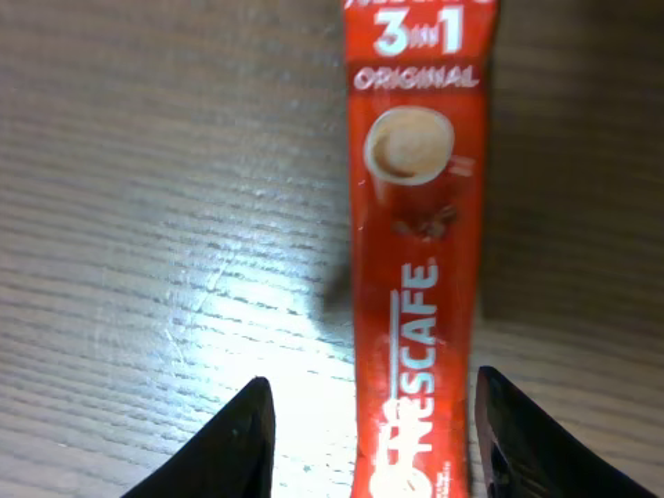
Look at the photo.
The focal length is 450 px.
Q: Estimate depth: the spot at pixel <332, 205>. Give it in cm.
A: around 11.1 cm
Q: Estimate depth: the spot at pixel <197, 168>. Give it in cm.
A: around 11.4 cm
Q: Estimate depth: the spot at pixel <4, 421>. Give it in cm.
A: around 14.0 cm
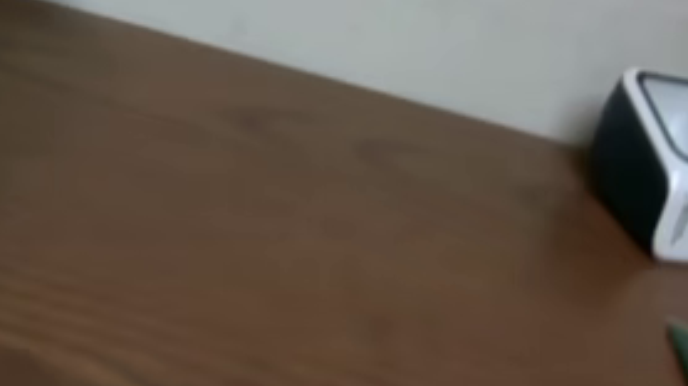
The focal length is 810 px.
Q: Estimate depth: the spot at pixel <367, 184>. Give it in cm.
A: around 50.0 cm
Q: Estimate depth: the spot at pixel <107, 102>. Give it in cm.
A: around 49.5 cm
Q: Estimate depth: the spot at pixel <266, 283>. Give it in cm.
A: around 39.5 cm
